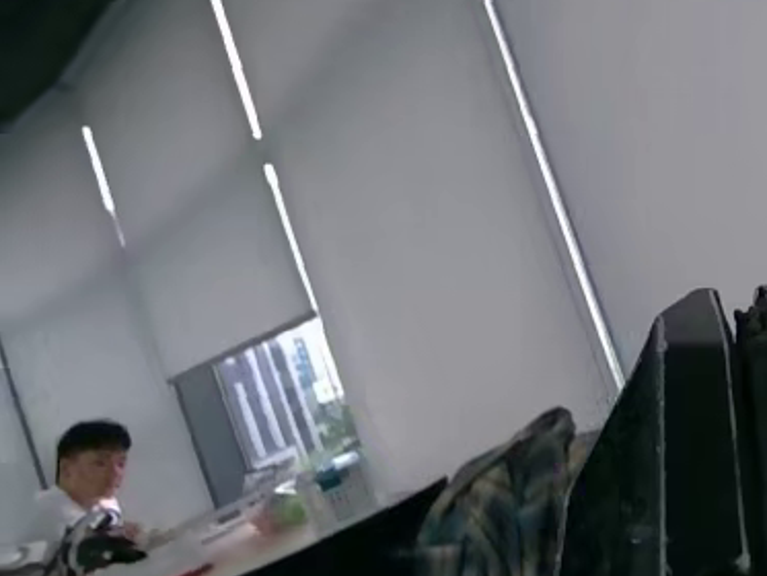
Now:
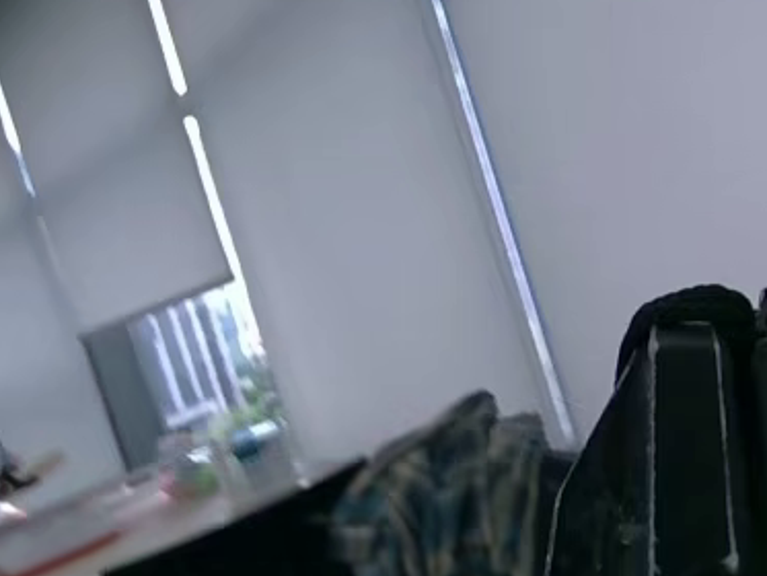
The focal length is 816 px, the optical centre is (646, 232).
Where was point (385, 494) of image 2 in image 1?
[468, 512]
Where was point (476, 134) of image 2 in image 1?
[542, 155]
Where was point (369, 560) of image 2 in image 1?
out of view
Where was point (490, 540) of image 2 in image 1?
hidden
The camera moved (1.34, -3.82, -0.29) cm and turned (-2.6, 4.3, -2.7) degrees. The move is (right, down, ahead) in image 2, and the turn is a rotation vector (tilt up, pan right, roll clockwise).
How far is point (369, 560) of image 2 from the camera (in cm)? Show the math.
In image 1: out of view, so can't triangulate
Depth ≈ 113.2 cm
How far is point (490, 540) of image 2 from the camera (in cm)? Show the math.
In image 1: hidden, so can't triangulate
Depth ≈ 108.9 cm
